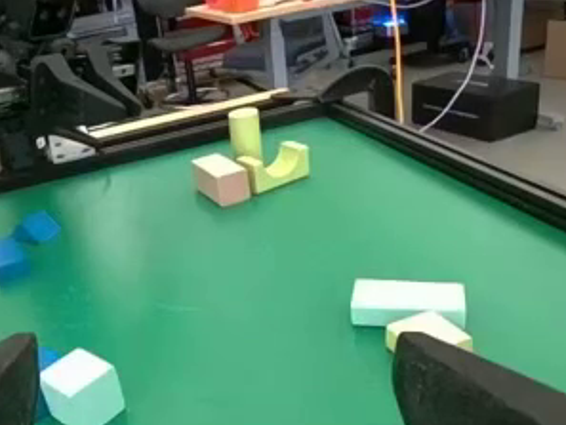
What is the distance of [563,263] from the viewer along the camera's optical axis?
423 mm

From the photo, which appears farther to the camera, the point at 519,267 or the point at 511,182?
the point at 511,182

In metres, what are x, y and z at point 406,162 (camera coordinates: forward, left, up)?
(0.601, -0.108, 0.044)

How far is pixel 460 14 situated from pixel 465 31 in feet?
0.365

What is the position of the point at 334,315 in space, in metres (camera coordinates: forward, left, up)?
(0.388, -0.029, -0.063)

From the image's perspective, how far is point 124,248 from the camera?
0.492 metres

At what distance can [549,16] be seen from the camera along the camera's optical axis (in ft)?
12.087

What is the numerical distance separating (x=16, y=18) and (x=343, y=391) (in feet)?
1.247

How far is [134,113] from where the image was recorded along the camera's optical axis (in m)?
0.508

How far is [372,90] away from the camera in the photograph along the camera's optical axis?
779 millimetres

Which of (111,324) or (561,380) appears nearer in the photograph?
(561,380)

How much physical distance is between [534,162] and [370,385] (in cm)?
252.5

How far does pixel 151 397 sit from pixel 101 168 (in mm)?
402

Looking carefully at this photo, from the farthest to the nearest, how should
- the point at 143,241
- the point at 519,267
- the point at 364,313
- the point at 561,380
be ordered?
the point at 143,241 → the point at 519,267 → the point at 364,313 → the point at 561,380

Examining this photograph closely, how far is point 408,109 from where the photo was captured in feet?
11.078

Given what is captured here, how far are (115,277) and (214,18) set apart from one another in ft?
7.340

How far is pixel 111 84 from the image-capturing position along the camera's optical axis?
1.623 feet

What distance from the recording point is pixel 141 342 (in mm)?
375

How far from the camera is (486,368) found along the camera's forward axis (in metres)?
0.094

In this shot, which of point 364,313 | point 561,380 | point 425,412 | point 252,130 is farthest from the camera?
point 252,130

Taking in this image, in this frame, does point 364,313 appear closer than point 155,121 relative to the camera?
Yes

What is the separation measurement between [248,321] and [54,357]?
0.400ft

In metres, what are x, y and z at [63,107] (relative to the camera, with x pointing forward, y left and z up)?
(0.484, 0.178, 0.086)
